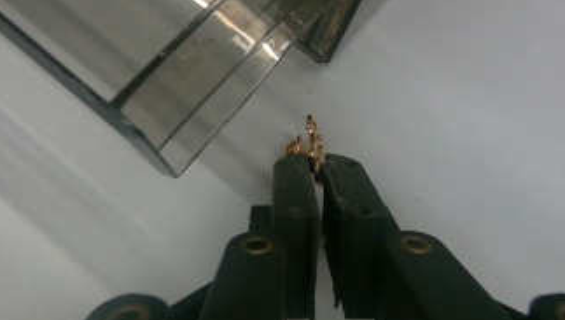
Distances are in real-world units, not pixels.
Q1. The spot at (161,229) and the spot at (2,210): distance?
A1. 4.1cm.

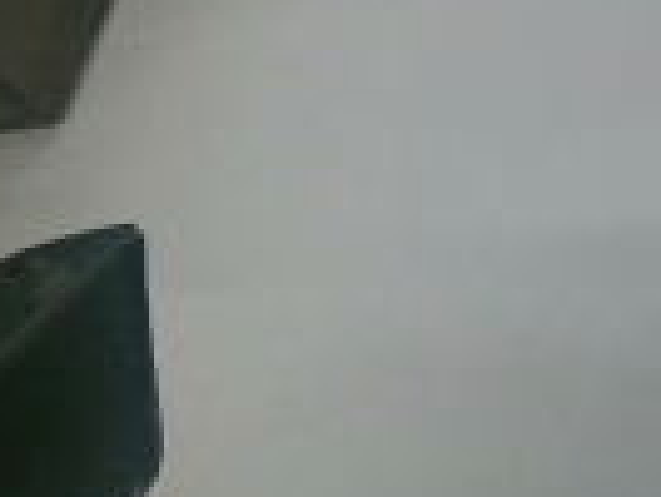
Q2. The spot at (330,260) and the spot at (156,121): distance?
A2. 6.6cm.

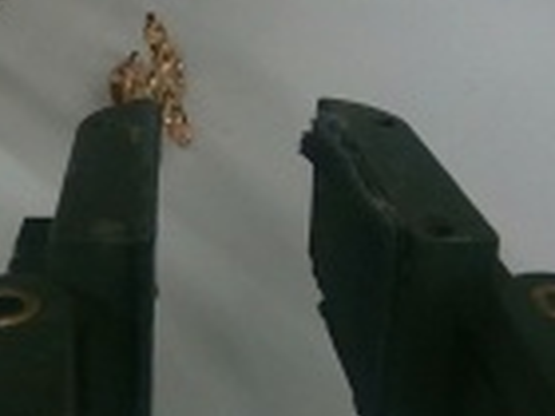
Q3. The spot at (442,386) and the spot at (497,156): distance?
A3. 8.1cm.

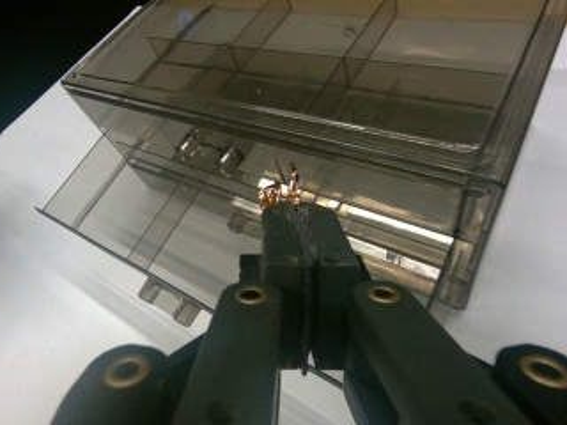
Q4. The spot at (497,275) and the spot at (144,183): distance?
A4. 24.1cm.

